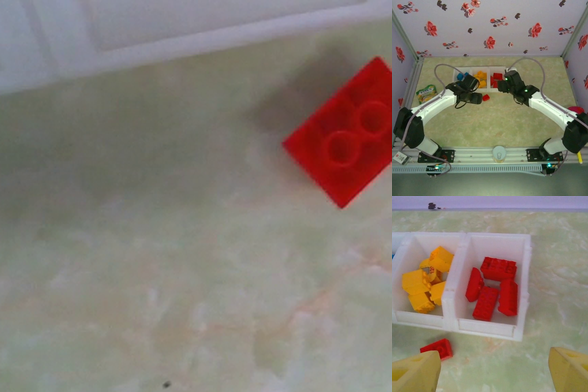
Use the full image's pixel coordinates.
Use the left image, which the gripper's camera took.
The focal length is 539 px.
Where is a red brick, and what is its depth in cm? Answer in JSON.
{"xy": [358, 131], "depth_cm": 19.3}
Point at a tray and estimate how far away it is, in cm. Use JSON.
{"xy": [201, 6], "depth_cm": 16.8}
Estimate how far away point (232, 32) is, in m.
0.176
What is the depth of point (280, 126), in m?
0.211
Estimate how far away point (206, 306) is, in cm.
21.0
